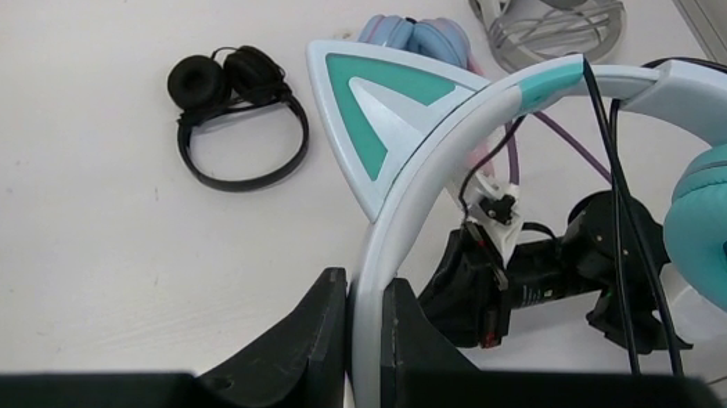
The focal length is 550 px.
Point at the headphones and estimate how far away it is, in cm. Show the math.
Pixel: (209, 90)
Edge pixels: (177, 135), (298, 102)
Span in pixels = √((298 - 177)² + (135 - 102)²) = 125 px
Physical span ≈ 14.2 cm
Depth = focal length × physical span / span in pixels = 550 × 14.2 / 125 = 62.5 cm
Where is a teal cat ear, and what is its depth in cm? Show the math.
Pixel: (381, 97)
Edge pixels: (309, 50), (419, 142)
Span in pixels = √((419 - 309)² + (142 - 50)²) = 143 px
Physical span ≈ 4.2 cm
Depth = focal length × physical span / span in pixels = 550 × 4.2 / 143 = 16.2 cm
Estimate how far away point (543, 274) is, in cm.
46.7
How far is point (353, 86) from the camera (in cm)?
15.7
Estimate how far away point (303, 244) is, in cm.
60.8
